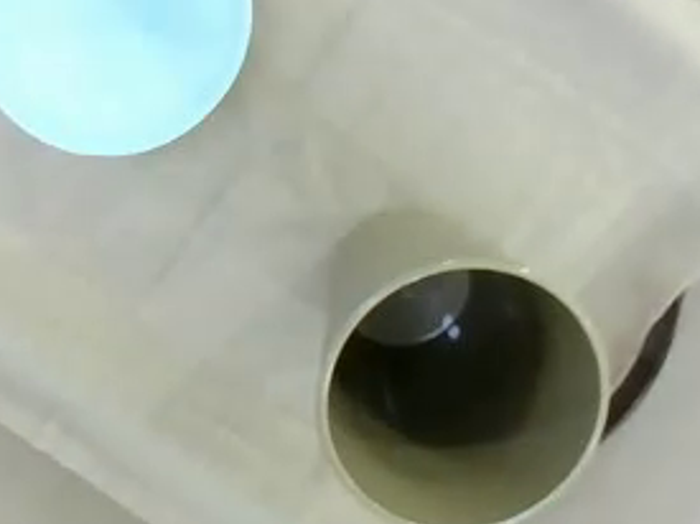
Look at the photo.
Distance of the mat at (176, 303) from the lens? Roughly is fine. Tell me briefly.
Close to 16 inches.
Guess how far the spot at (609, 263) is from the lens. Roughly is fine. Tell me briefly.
About 16 inches from the camera.
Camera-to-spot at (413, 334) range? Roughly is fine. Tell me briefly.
17 inches from the camera.
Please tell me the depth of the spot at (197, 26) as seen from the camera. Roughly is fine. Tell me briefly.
About 14 inches.
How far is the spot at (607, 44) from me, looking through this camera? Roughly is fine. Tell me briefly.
It's roughly 15 inches from the lens.
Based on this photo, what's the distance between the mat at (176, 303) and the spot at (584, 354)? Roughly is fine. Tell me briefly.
Looks like 8 inches.
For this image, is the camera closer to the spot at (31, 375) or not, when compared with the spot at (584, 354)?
no
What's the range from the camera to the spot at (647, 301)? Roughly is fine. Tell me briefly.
16 inches, roughly.
